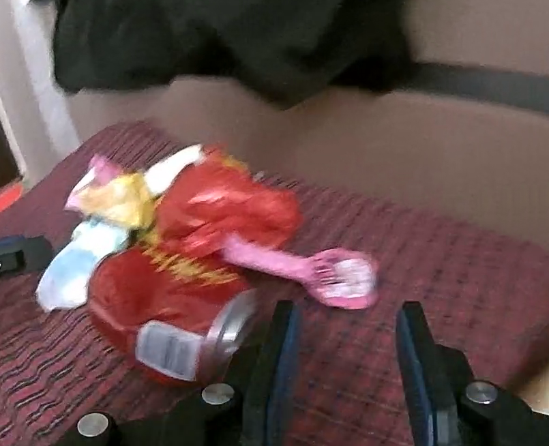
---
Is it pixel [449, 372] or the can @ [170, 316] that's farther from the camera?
the can @ [170, 316]

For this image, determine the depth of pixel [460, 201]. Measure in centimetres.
28.6 cm

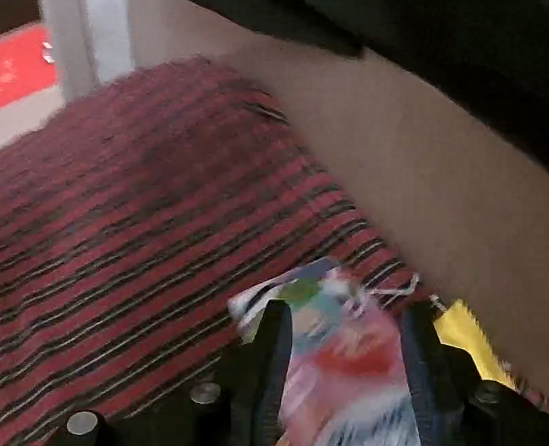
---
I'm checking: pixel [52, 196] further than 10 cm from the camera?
yes

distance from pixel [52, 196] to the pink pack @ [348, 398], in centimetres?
21.4 cm

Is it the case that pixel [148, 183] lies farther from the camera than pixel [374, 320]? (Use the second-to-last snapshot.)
yes

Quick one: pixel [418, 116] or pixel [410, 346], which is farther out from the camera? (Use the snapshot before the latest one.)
pixel [418, 116]

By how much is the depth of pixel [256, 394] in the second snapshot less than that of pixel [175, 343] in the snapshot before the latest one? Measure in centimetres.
12.7 cm

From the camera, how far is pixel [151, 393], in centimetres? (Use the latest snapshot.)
17.3 cm

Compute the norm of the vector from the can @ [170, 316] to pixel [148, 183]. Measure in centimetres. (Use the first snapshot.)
15.7 cm

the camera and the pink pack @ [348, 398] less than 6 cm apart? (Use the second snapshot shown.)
no

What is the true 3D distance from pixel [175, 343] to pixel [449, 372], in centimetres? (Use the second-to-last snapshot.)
15.5 cm

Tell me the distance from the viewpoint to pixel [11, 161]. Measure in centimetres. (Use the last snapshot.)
26.2 cm

